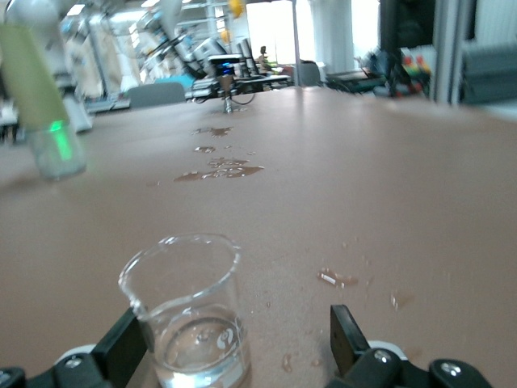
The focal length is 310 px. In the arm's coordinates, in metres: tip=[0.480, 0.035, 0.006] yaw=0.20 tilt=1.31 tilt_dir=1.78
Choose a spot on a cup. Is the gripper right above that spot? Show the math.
Cup: pixel (178, 283)
Going straight down, the gripper lands at: (240, 318)
Offset right in the picture ≈ -0.020 m
Offset up in the picture ≈ -0.024 m (measured parallel to the ground, though from here the point appears above the landing spot)
Picture right, in the arm's axes = (cos(yaw), sin(yaw)) = (cos(0.20), sin(0.20)) = (0.980, 0.199)
Picture up, in the arm's axes = (-sin(yaw), cos(yaw)) = (-0.199, 0.980)
Move = offset right * picture right + offset up * picture up = -0.020 * (0.980, 0.199) + (-0.024) * (-0.199, 0.980) = (-0.015, -0.028) m
New position = tip + move = (0.480, 0.035) + (-0.015, -0.028) = (0.465, 0.007) m
Length of the move = sqrt((-0.015)^2 + (-0.028)^2) = 0.032 m
Lined up (within 0.02 m)? 0.032 >= 0.02, so no
